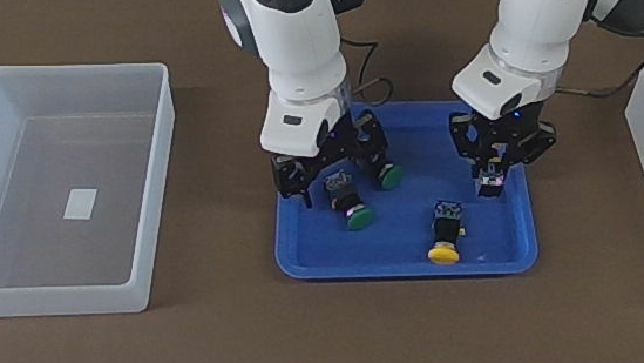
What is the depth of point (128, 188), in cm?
97.9
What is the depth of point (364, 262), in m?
0.928
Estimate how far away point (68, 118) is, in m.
1.048
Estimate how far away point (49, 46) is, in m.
1.132
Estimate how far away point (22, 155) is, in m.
1.013
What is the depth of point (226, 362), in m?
0.853
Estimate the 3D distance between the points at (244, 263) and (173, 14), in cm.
46.0
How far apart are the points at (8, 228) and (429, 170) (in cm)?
56.7
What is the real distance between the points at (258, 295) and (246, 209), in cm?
12.4
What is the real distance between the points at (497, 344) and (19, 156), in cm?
69.7
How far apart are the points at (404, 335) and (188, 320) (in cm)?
26.4
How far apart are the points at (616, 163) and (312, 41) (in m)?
0.524
